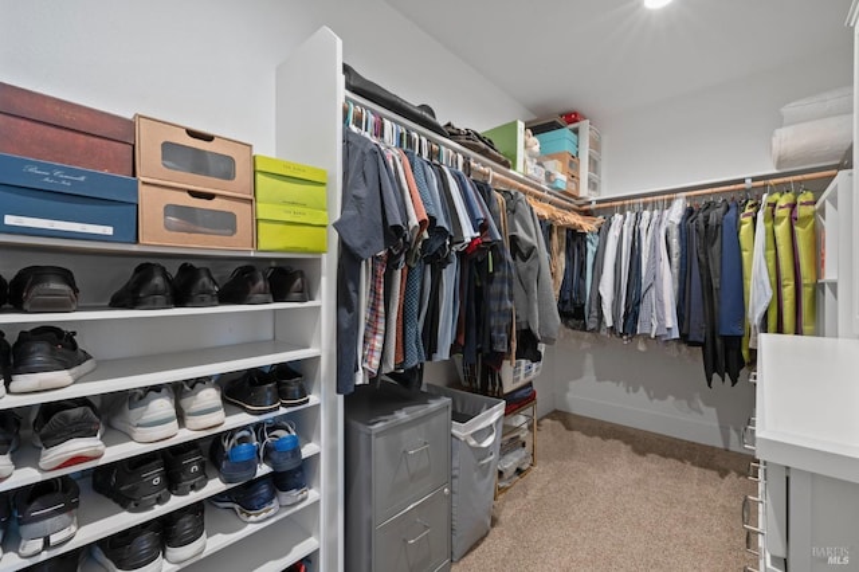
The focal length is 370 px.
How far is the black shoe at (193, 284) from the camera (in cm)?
102.0
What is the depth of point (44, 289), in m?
0.797
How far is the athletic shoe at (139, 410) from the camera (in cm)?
92.6
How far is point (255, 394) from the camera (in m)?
1.118
